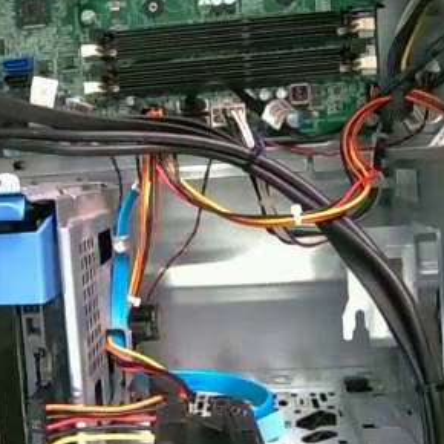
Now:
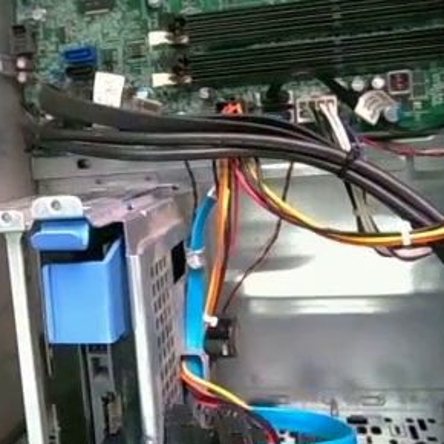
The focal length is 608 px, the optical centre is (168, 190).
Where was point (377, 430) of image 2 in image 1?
[284, 403]
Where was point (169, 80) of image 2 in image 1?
[99, 88]
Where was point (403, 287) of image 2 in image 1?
[305, 274]
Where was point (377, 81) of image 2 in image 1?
[280, 93]
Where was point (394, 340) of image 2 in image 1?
[299, 324]
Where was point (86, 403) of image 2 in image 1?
[20, 358]
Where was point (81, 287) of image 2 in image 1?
[18, 254]
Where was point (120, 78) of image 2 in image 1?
[54, 83]
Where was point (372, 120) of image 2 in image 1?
[277, 125]
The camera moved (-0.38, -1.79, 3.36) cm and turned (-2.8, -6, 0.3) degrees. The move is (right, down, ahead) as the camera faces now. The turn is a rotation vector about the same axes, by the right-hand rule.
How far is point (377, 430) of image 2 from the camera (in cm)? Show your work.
Same point in image 1: (284, 403)
Lens distortion: small
Corrected for the turn = (284, 403) rotated by (2.8, 6, -0.3) degrees = (350, 374)
Parallax in y = 374 - 430 = -56 px
Pixels from centre = 374 - 190 = 184 px
Depth = (focal length · move down - pixels from centre · move ahead) / parallax = (608 · (-1.79) - 184 · 3.36) / (-56) = (-1088.32 - 618.24) / (-56) = -1706.56 / (-56) = 30.5 cm
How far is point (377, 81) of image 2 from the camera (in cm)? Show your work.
Same point in image 1: (280, 93)
Lens distortion: small
Corrected for the turn = (280, 93) rotated by (2.8, 6, -0.3) degrees = (348, 59)
Parallax in x = 348 - 377 = -29 px
Pixels from centre = 348 - 168 = 180 px
Depth = (focal length · move right - pixels from centre · move ahead) / parallax = (608 · (-0.38) - 180 · 3.36) / (-29) = (-231.04 - 604.8) / (-29) = -835.84 / (-29) = 28.8 cm
